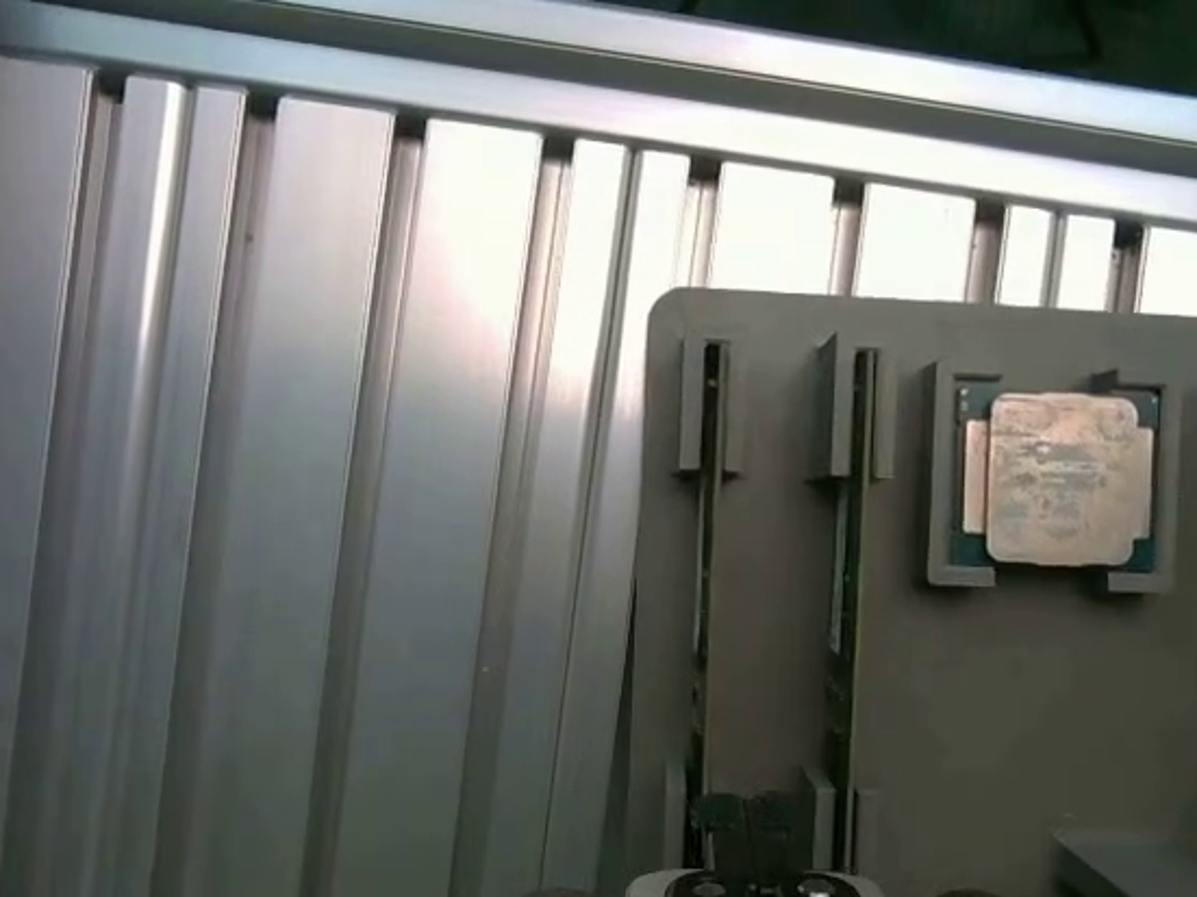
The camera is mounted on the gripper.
From this photo, how wide is the square processor chip? In centimetres, please. Round it. -> 4 cm
The ribbed aluminium table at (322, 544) to the grey holder at (974, 717), how far? In centimetres, please. Round it. -> 18 cm
